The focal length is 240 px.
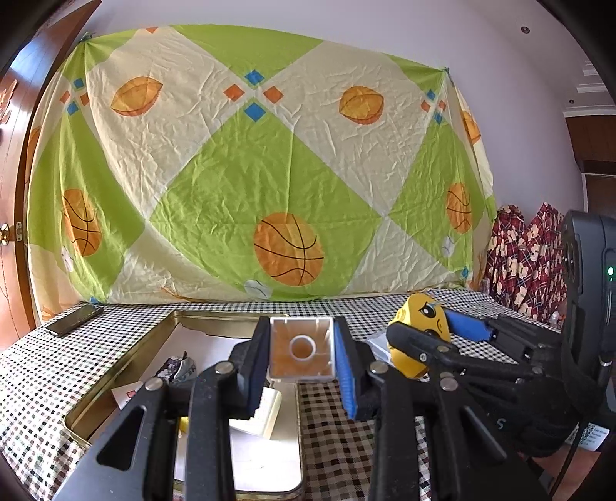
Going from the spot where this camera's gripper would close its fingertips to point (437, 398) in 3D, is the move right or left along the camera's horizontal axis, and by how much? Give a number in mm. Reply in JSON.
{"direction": "right", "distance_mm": 46}

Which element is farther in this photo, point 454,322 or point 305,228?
point 305,228

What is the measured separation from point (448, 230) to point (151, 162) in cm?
79.9

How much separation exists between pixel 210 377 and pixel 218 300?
1.570ft

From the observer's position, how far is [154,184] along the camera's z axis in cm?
40.5

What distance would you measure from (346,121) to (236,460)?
0.632 meters

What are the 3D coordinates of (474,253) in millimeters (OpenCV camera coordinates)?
(602, -37, 656)

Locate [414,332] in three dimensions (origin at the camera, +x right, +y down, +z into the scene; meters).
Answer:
(0.071, 0.043, 0.132)

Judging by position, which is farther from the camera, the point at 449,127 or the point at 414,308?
the point at 449,127

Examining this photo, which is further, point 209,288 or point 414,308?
point 209,288

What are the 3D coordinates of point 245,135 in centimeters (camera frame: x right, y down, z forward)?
(-11.8, -27.1, 43.5)

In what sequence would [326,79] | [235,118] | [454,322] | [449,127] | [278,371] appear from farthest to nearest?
[449,127], [326,79], [235,118], [454,322], [278,371]

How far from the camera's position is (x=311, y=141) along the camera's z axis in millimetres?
474

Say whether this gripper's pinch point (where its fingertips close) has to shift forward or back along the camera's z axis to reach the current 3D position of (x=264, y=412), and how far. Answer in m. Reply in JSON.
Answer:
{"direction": "forward", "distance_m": 0.041}

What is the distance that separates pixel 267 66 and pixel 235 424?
0.656 m

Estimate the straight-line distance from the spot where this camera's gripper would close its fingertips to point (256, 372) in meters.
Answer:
0.052

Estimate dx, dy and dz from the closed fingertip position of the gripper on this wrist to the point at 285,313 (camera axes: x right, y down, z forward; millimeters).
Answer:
(-34, 70, 354)

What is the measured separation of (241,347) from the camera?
3.67 inches

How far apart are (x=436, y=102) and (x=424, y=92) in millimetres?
55

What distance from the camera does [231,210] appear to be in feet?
1.505

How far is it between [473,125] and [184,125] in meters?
0.903

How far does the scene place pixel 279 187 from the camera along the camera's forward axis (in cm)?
47.4

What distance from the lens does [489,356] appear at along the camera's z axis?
0.277 metres

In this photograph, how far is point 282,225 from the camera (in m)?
0.490

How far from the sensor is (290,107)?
44.7 centimetres

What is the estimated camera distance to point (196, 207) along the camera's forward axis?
43.7cm

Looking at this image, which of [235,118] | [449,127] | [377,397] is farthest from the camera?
[449,127]
